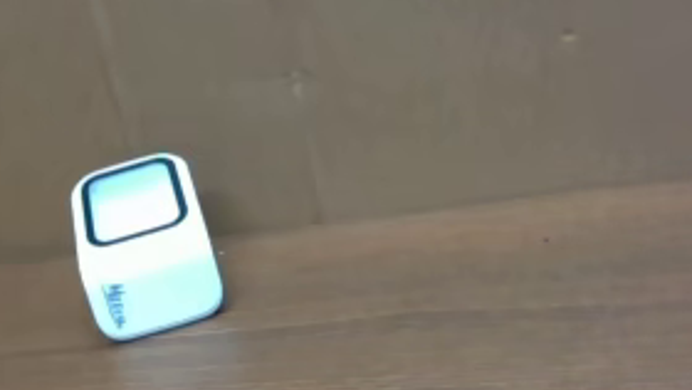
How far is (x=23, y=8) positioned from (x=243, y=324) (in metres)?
0.319

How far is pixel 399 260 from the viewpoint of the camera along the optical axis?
571 mm

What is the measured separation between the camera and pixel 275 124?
636mm

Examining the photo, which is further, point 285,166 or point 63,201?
point 63,201

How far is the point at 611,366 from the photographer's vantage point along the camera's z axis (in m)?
0.417

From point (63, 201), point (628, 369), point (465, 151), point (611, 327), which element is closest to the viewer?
point (628, 369)

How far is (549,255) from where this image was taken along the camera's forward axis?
0.539 meters

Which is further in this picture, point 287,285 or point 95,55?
point 95,55

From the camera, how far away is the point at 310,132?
63.4 cm

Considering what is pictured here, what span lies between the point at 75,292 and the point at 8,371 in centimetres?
11.3

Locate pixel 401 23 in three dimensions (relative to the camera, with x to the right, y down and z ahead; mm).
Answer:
(37, -120, 592)

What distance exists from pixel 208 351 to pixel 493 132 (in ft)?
0.876

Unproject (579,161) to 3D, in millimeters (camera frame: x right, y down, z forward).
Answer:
(166, -22, 614)

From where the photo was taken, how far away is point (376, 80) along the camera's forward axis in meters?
0.610

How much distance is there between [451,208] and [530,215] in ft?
0.207

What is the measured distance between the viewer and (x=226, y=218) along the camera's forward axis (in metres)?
0.676

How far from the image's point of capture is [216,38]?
24.15 inches

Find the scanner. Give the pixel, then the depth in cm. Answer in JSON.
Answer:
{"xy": [144, 248], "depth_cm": 51.9}

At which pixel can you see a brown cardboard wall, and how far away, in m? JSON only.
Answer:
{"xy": [438, 1], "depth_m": 0.582}
